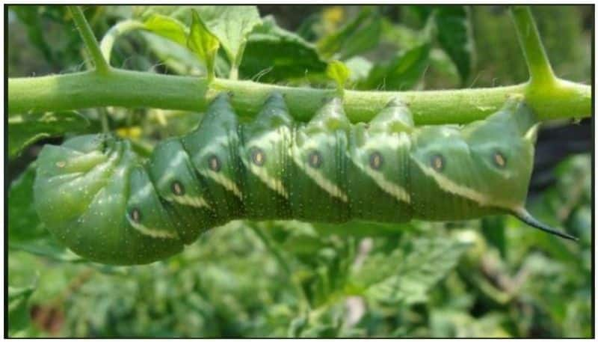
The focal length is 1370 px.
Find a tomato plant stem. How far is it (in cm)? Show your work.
Location: (295, 100)
Endpoints: (8, 91), (587, 105)
Size in the image = √((587 - 8)² + (105 - 91)²) = 579 px
Real size ≈ 8.3 cm
Distance = focal length · real size / size in the image = 1370 · 8.3 / 579 = 19.6 cm
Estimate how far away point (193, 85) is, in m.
0.200
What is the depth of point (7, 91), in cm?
19.9
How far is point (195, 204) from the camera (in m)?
0.212
